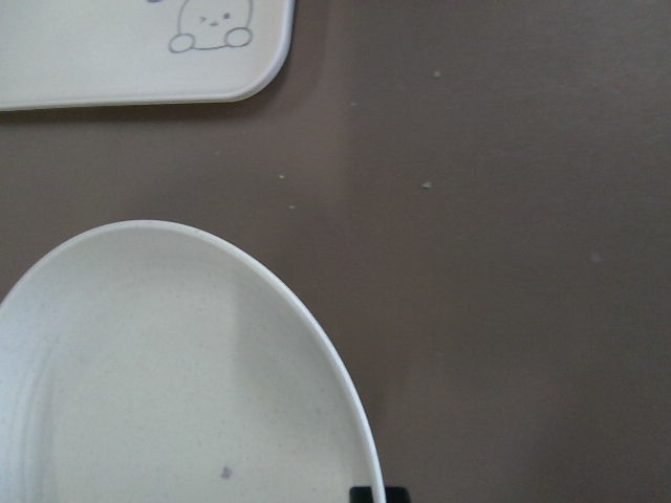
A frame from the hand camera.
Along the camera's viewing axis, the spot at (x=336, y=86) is 26 cm out.
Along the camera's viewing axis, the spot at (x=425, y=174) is 24 cm out.
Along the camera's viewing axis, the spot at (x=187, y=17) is 30 cm out.
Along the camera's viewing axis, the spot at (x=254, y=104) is 28 cm out.
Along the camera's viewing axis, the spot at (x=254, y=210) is 27 cm out.
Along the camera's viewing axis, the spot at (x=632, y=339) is 20 cm out.
